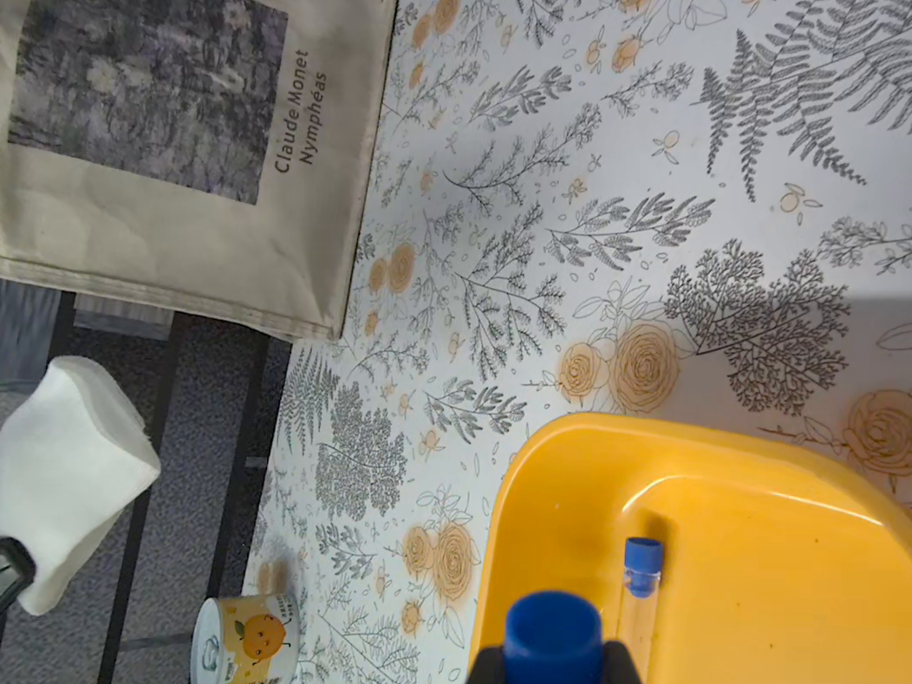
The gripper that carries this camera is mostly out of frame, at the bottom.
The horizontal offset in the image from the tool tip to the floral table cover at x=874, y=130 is 4.7 in right.
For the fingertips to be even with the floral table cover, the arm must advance 6.4 in.
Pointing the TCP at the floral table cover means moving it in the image up.
